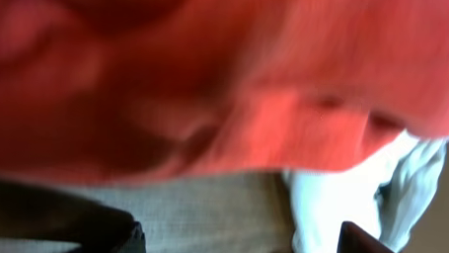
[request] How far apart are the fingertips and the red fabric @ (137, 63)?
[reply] roughly 5.7 cm
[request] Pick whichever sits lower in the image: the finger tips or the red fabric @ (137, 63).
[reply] the finger tips
